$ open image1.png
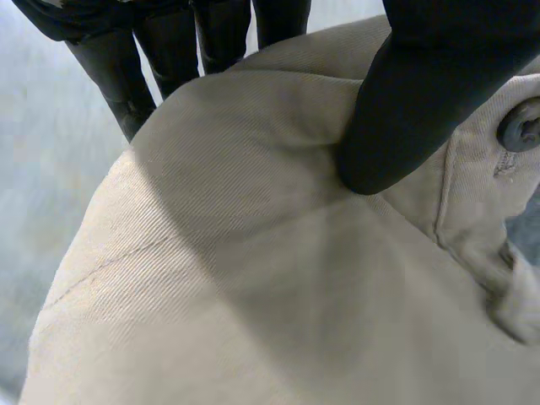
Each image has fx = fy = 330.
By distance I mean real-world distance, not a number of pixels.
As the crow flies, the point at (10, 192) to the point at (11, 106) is one hundred twenty-three millimetres.
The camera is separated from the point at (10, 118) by four hundred sixty-six millimetres.
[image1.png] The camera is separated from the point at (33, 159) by four hundred sixty-eight millimetres.
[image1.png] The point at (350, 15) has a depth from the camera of five hundred eighty-eight millimetres.
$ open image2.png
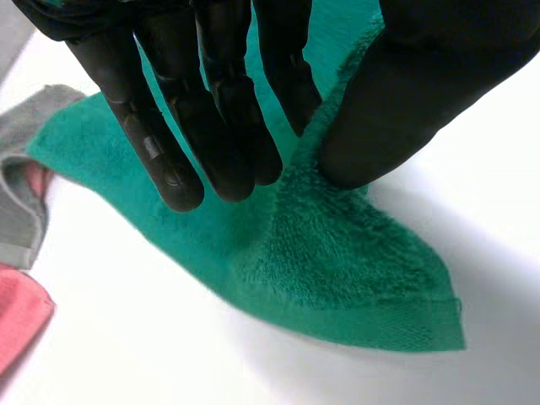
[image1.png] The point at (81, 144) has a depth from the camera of four hundred eighty-three millimetres.
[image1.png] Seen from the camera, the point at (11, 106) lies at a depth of four hundred sixty-seven millimetres.
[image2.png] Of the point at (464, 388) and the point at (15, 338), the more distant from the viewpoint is the point at (15, 338).
